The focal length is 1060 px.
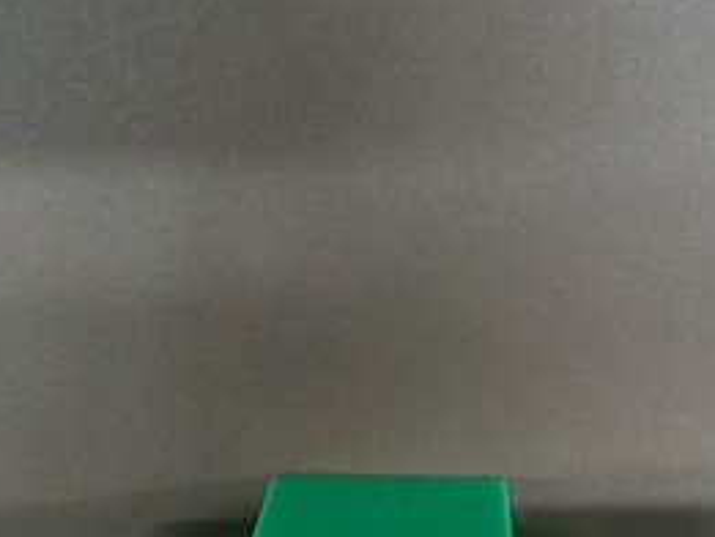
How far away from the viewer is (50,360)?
0.508 ft

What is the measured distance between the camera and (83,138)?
0.145 meters

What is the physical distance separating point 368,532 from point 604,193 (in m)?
0.055

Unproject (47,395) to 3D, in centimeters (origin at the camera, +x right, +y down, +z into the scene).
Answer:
(-4.4, 1.8, 15.7)

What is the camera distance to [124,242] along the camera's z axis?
0.149 meters

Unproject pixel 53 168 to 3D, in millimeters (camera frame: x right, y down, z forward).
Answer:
(-41, -14, 146)

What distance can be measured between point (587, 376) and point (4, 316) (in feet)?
0.271

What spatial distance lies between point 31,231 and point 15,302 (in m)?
0.011

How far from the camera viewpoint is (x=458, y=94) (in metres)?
0.138

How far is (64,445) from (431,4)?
82 mm

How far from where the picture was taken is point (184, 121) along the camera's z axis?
143mm

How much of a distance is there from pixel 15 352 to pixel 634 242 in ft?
0.290

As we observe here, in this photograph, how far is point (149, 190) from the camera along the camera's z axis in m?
0.146

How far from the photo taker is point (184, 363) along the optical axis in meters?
0.153

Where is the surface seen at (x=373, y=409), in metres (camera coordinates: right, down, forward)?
(0.003, 0.020, 0.153)

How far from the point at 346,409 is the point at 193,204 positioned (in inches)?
1.43

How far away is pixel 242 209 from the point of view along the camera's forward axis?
5.74 inches

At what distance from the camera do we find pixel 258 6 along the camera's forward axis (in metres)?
0.137

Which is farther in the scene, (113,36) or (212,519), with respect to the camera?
(212,519)
